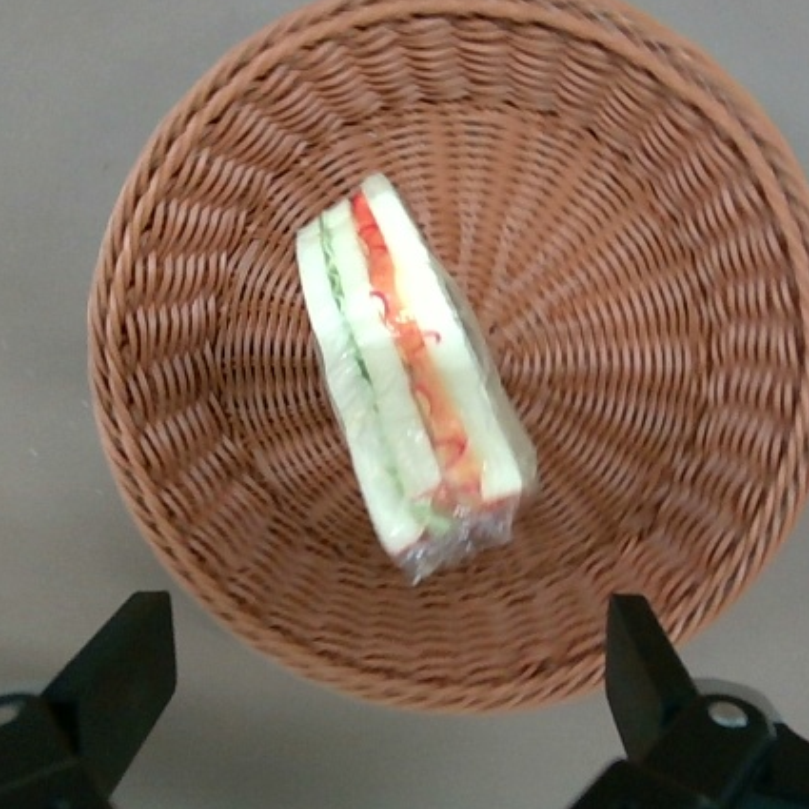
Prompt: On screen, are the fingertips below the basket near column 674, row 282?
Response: yes

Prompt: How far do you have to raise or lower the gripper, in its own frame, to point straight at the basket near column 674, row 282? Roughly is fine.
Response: up by 6 centimeters

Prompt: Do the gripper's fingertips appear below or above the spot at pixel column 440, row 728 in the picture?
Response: above

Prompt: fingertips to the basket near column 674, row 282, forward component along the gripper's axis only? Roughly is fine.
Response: 17 centimeters

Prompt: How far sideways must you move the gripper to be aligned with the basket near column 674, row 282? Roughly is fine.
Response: right by 11 centimeters

